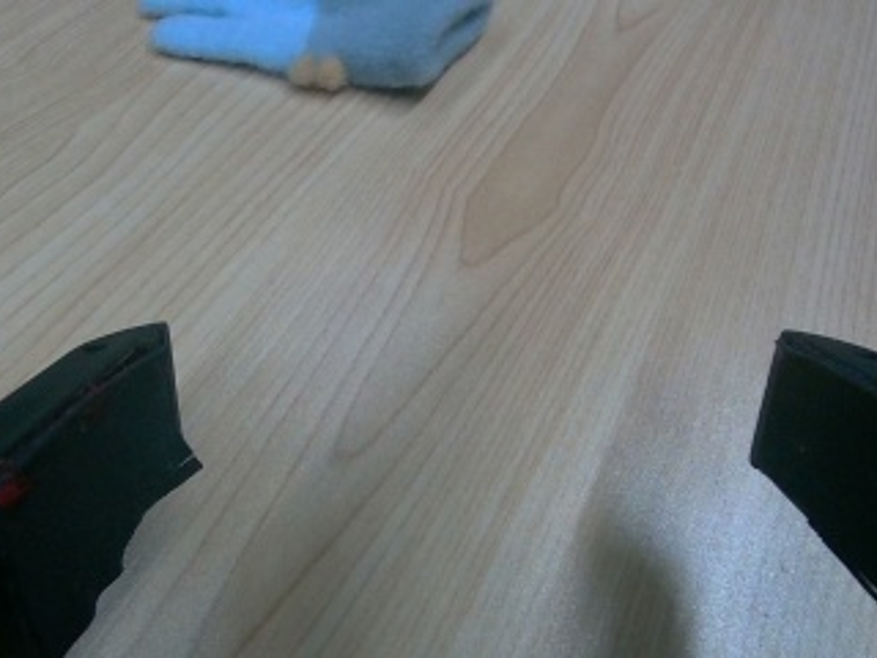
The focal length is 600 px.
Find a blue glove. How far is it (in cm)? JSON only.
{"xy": [385, 45], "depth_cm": 18.2}
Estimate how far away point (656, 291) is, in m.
0.146
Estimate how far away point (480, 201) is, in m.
0.165
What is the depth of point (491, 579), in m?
0.108
